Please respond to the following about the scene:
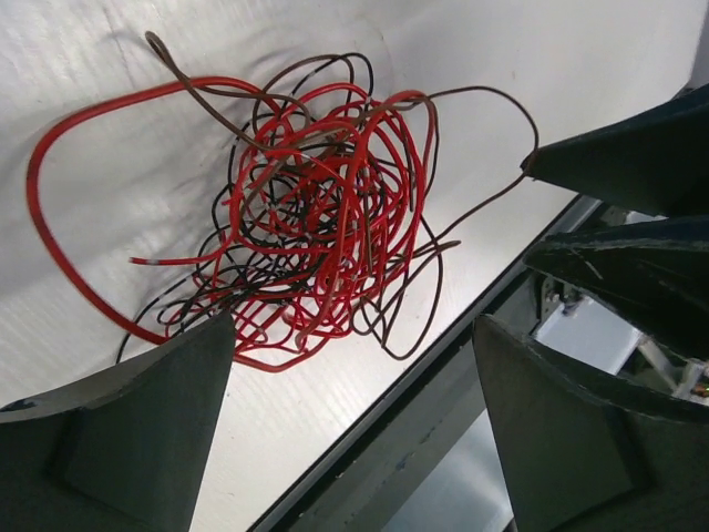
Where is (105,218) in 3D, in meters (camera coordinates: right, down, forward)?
(-0.094, -0.020, 0.160)

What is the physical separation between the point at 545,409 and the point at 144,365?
3.49 inches

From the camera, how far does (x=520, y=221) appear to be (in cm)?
38.0

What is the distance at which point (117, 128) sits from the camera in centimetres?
15.2

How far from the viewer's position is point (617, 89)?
1.347 feet

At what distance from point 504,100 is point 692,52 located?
0.39 metres

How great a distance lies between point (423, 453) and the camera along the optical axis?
42.1 cm

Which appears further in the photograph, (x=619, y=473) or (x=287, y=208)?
(x=287, y=208)

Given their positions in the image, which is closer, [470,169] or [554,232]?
[470,169]

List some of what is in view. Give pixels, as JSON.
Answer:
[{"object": "cables", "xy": [320, 198]}]

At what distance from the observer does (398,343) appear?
0.33 metres

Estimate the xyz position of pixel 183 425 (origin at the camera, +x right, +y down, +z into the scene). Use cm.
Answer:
(-4.3, 3.7, 10.6)

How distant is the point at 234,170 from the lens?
0.614 feet

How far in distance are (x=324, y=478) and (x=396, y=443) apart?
77 mm

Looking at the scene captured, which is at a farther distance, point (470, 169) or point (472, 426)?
point (472, 426)

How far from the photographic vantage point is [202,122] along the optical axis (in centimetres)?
17.0

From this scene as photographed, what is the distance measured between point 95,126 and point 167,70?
3.2 cm

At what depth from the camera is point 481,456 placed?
0.53 metres
